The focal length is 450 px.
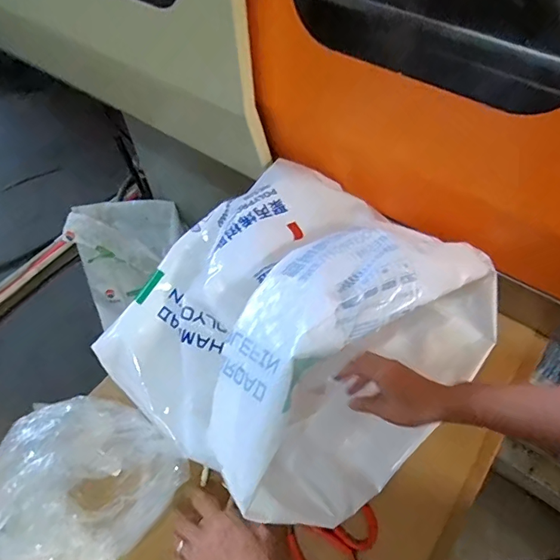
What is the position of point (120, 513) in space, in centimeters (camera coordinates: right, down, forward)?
(-17.7, 25.8, 49.6)

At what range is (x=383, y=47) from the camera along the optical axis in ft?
2.481

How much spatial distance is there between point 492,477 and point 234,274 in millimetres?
1032

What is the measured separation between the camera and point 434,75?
0.736 metres

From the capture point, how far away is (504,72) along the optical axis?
657mm

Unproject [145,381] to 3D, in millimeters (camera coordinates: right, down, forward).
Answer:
(-168, 126, 564)

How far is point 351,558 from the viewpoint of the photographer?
50.3 cm

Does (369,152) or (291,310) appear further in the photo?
(369,152)

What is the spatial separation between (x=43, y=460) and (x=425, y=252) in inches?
17.73

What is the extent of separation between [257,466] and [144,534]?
0.636 feet

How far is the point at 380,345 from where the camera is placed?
655 millimetres

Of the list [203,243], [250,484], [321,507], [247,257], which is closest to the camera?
[250,484]

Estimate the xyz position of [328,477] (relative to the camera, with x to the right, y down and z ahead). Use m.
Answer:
(0.056, 0.228, 0.517)

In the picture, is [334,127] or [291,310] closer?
[291,310]

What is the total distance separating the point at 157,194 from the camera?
1360mm

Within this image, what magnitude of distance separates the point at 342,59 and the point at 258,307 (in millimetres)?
294

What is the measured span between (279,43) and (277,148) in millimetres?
167

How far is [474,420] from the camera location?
45.6 cm

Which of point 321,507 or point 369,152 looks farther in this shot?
point 369,152

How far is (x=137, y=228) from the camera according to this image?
4.134 ft

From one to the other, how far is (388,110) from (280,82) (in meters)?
0.151

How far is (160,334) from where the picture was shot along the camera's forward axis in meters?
0.564

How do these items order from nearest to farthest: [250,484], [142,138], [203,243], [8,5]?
1. [250,484]
2. [203,243]
3. [8,5]
4. [142,138]
